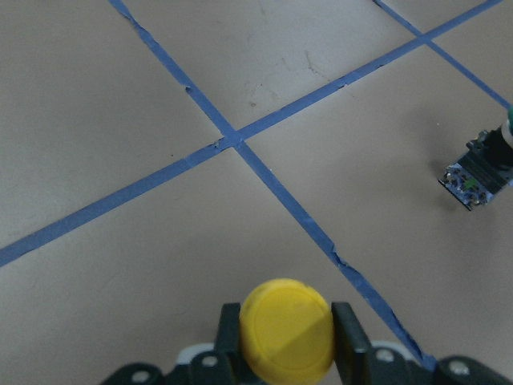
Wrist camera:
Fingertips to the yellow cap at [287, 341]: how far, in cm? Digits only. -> 3.1
